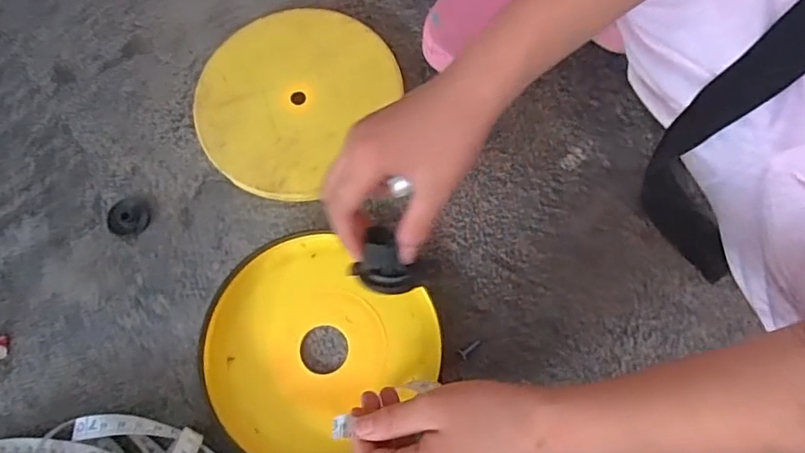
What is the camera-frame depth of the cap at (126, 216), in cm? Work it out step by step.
Opposite edges: (107, 216), (151, 216)
Real size across the line of sight: about 3.1 cm
Size in the image = 151 - 107 = 44 px
Focal length: about 560 px
Depth = focal length * real size / size in the image = 560 * 3.1 / 44 = 39.5 cm
